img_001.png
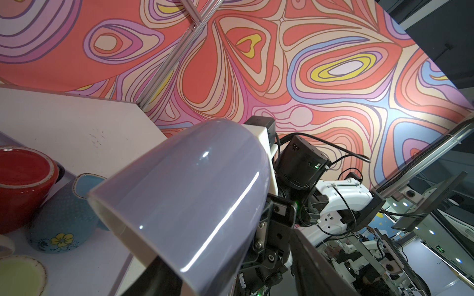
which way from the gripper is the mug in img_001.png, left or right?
left
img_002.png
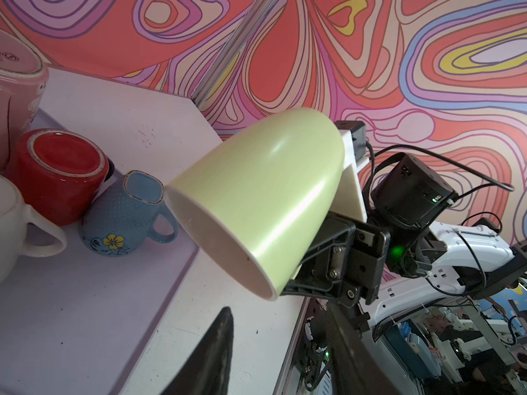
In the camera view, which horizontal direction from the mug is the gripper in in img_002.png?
right
